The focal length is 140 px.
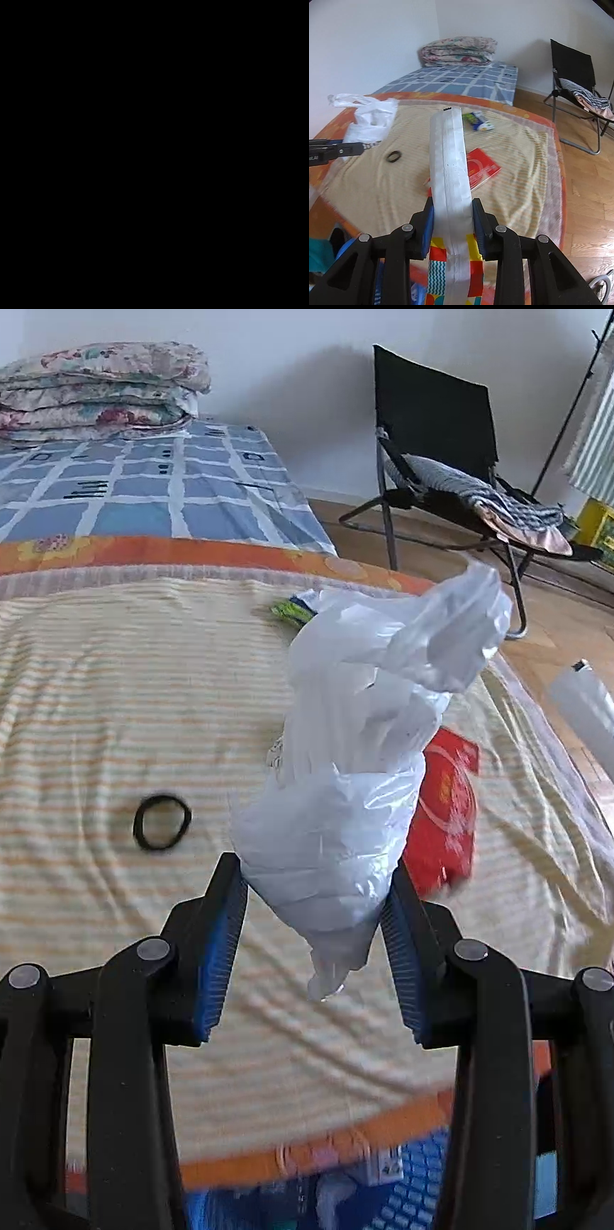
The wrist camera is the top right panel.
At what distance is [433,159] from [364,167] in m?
0.313

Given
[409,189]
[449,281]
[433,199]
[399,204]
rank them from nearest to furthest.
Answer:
[449,281], [433,199], [399,204], [409,189]

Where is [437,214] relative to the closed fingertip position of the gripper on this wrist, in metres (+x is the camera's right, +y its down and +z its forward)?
(-0.010, 0.000, -0.027)

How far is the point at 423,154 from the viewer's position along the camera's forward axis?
355 millimetres

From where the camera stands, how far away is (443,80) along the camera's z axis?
0.897m

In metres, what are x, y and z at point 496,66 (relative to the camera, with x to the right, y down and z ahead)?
(0.372, -0.893, 1.283)

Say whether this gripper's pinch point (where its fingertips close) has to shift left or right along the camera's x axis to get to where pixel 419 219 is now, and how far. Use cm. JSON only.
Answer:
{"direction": "left", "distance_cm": 1.9}

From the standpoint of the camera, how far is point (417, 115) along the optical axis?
0.485 m

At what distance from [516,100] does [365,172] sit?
4.761 feet

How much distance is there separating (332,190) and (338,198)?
0.046 m

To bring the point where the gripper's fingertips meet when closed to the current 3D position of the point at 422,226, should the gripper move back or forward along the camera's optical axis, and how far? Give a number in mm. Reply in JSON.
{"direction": "back", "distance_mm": 52}

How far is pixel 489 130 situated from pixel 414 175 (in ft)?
0.803

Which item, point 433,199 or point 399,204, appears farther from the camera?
point 399,204

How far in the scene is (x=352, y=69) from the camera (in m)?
0.654

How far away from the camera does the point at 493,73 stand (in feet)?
3.398

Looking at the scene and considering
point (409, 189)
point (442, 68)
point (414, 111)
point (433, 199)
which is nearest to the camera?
point (433, 199)

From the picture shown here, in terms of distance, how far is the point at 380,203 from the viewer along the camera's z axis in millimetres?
260

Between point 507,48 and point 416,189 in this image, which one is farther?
point 507,48

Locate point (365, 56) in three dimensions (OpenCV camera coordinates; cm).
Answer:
(-67.6, -73.2, 70.9)

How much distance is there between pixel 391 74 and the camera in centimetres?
103.1

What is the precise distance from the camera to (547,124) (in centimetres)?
50.1

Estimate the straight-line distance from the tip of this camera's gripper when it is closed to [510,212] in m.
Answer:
0.176

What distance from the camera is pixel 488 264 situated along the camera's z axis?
188 mm

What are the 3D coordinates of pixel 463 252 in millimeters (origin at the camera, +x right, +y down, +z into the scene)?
(3, 69, 83)

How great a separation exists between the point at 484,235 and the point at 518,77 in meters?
1.867

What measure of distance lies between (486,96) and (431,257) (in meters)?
0.699

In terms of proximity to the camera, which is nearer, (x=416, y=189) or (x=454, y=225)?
(x=454, y=225)
